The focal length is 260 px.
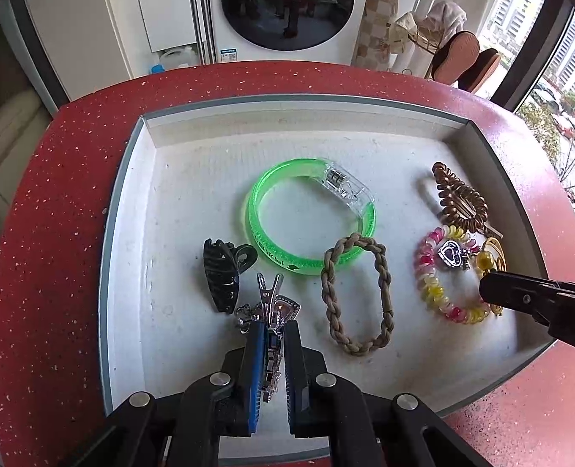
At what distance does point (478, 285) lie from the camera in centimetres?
14.6

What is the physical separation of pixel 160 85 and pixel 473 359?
1.226ft

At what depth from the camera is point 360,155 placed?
187 mm

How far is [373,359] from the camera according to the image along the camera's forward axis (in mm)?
123

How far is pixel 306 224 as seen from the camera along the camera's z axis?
15.5 centimetres

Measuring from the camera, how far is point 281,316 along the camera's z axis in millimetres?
126

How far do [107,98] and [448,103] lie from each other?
0.415 metres

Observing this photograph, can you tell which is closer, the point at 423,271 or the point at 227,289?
the point at 227,289

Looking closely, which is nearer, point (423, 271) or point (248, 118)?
point (423, 271)

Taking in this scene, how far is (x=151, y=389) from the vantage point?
107 millimetres

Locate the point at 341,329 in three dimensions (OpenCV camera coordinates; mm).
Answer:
(27, 47, 121)

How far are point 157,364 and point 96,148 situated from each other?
201mm

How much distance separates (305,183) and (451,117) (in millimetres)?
159

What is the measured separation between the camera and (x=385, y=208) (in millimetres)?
166

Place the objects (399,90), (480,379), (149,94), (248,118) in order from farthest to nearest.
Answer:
(399,90), (149,94), (248,118), (480,379)

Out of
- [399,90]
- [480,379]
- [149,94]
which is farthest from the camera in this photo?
[399,90]

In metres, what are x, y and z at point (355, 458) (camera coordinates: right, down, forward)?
(0.017, 0.051, 0.042)

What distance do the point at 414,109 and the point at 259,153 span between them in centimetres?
13.4

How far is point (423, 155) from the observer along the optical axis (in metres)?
0.197

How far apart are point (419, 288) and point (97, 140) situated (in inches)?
11.56

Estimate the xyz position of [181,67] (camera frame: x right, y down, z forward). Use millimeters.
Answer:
(-409, -681, 831)

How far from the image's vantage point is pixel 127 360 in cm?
10.1

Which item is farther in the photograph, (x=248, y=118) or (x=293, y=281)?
(x=248, y=118)
